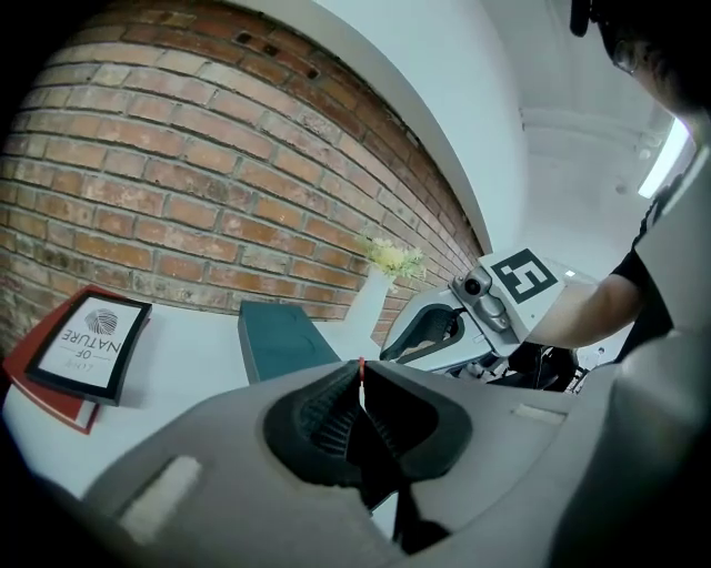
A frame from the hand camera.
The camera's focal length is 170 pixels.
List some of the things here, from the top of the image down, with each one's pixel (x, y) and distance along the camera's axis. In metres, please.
yellow flower bouquet: [393, 261], 0.411 m
white vase: [362, 316], 0.467 m
teal box: [277, 341], 0.273 m

